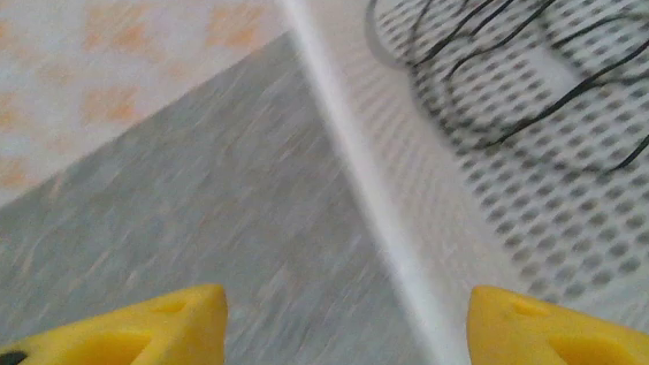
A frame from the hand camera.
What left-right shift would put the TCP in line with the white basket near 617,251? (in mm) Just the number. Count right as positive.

150

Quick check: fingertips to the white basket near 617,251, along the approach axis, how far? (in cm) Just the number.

12.7

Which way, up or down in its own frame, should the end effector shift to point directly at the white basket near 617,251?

down

